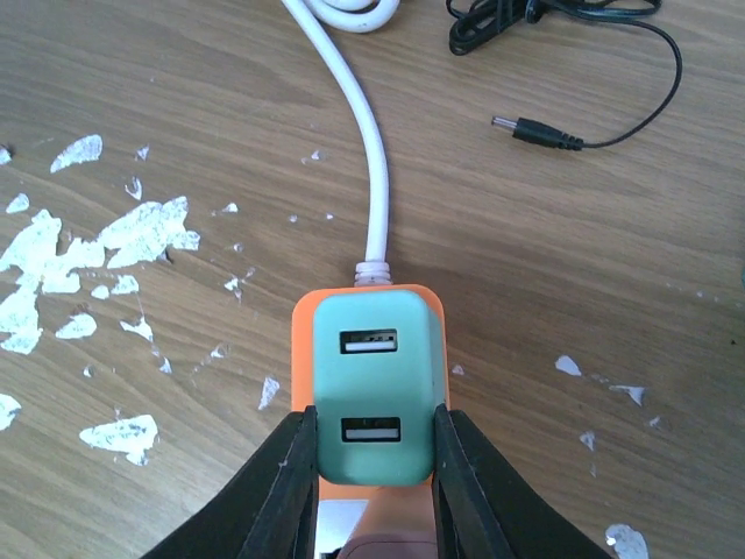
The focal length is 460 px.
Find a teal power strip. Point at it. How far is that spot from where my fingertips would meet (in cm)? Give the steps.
Where the fingertips would meet: at (376, 438), depth ≈ 9.6 cm
Teal power strip: at (378, 367), depth ≈ 9.1 cm
Ahead = object depth − fingertip depth = 9.1 − 9.6 = -0.5 cm
Right of the fingertips ≈ 0.0 cm
Down from the fingertips ≈ -1.6 cm
Total distance = √(ahead² + right² + down²) = √((-0.5)² + 0.0² + (-1.6)²) = 1.7 cm
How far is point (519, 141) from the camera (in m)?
0.182
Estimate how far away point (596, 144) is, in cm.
17.5
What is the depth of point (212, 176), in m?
0.196
